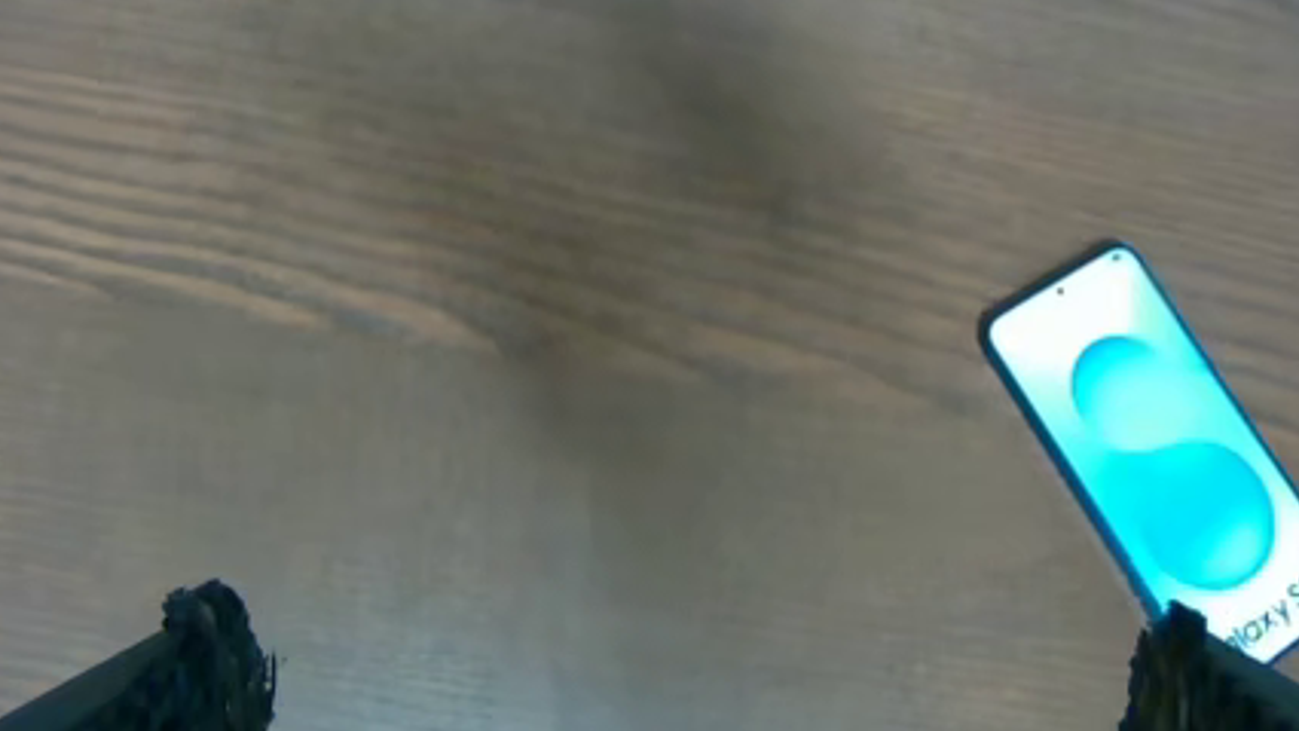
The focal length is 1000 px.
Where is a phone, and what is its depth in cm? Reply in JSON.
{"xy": [1221, 545], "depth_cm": 36.4}
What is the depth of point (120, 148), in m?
0.359
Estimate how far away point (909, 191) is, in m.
0.396
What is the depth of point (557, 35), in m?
0.394
